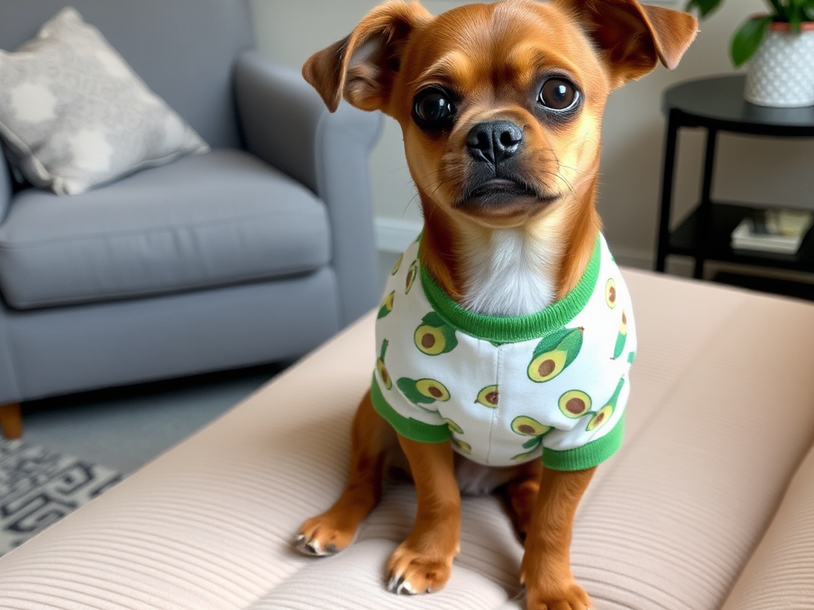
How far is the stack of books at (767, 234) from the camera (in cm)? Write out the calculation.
Opposite edges: (732, 230), (804, 236)
Physical span ≈ 18.2 cm
Span in pixels = √((804 - 732)² + (236 - 230)²) = 72 px
Focal length ≈ 890 px
Depth = focal length × physical span / span in pixels = 890 × 18.2 / 72 = 225.0 cm
